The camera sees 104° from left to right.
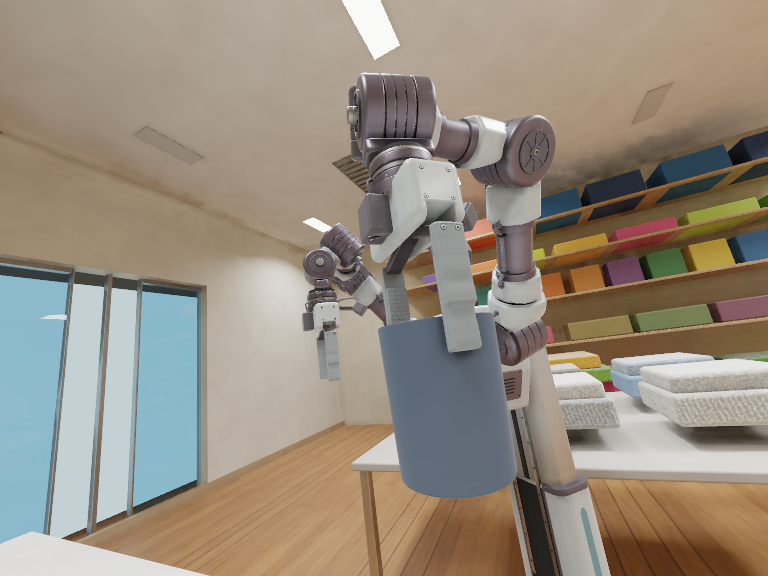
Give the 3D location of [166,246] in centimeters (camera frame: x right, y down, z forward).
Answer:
(-266.1, -50.8, 368.2)

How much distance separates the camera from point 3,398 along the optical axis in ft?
8.611

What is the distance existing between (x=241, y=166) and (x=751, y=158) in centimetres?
579.6

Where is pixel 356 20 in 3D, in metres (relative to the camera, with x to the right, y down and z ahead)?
(-0.194, -1.885, 2.121)

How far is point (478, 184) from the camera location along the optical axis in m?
4.576

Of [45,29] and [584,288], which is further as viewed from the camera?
[584,288]

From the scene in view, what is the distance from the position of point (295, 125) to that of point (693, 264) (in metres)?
4.837

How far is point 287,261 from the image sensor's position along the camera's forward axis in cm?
562.2

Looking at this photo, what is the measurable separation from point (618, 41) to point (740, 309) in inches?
119.65

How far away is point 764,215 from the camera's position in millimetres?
3444

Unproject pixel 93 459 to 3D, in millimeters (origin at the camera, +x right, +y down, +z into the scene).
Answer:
(-2708, 1599, 2806)

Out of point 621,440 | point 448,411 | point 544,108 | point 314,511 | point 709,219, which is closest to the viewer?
point 448,411

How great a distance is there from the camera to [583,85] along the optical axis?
298.0 cm

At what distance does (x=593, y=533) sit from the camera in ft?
2.291

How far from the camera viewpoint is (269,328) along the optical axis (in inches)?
192.24

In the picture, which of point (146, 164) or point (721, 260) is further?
point (721, 260)

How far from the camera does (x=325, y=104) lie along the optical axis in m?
2.793

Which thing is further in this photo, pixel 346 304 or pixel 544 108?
pixel 346 304

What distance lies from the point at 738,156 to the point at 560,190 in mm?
1936

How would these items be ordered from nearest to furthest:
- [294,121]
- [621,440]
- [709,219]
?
[621,440], [294,121], [709,219]

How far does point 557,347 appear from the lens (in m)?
4.554

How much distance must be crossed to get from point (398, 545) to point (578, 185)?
546.1 centimetres

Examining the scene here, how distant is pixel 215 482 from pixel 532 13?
5.558 meters
